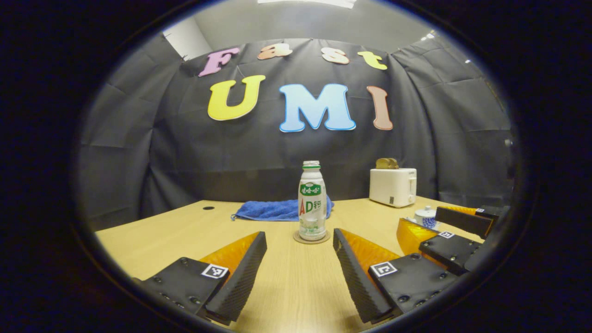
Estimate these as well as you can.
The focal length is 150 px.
Query: I need to know which of the round coaster at pixel column 312, row 242 and the surface at column 350, row 83 is farther from the camera.
A) the round coaster at pixel column 312, row 242
B) the surface at column 350, row 83
Result: B
Query: Would the blue cloth at pixel column 270, row 210 be more than 80 cm from the camera in this shot?
A) Yes
B) No
Result: B
Query: Next: the white drink bottle at pixel column 311, row 203 or the white toaster at pixel column 393, row 186, which is closer to the camera?
A) the white drink bottle
B) the white toaster
Result: A
Query: What's the camera's distance to the surface at column 346, row 125?
A) 65.9 cm
B) 34.2 cm
Result: A
Query: What's the camera's distance to the surface at column 185, row 93?
A) 69.5 cm
B) 124.0 cm
C) 39.0 cm
D) 21.8 cm
Result: A
Query: Check whether the surface at column 312, row 164 lies at a greater depth than the surface at column 267, row 193.
A) Yes
B) No
Result: B
